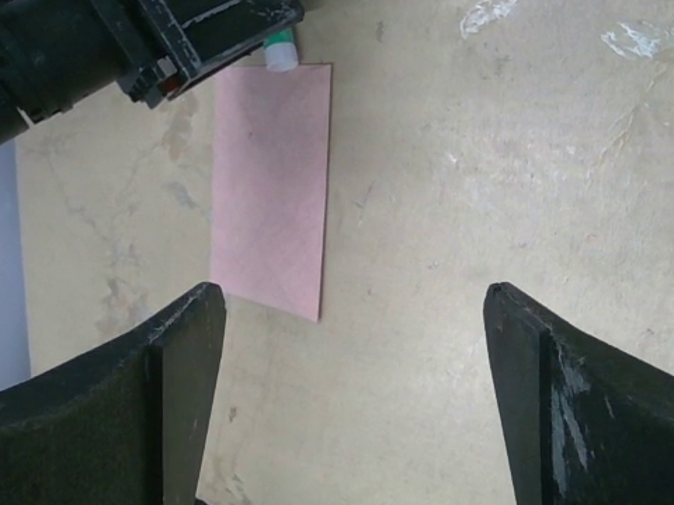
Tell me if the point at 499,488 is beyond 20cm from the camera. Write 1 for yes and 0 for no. 1
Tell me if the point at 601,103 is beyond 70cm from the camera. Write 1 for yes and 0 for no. 0
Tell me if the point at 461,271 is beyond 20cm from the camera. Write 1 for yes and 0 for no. 1
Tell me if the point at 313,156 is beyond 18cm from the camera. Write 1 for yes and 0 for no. 1
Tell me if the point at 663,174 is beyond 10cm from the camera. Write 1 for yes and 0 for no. 1
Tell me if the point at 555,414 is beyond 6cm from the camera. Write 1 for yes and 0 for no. 1
